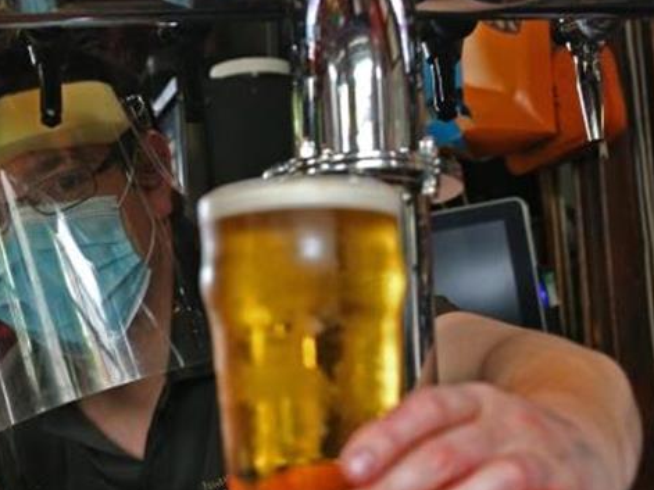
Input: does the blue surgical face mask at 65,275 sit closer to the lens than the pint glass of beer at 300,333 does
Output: no
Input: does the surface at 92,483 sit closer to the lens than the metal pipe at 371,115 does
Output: no
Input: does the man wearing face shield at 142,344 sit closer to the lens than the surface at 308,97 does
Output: no
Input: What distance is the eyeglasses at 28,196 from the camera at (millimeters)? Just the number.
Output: 1784
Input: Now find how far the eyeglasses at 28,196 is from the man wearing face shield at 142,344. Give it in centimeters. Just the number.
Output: 15.4
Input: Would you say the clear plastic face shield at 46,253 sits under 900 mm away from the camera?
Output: no
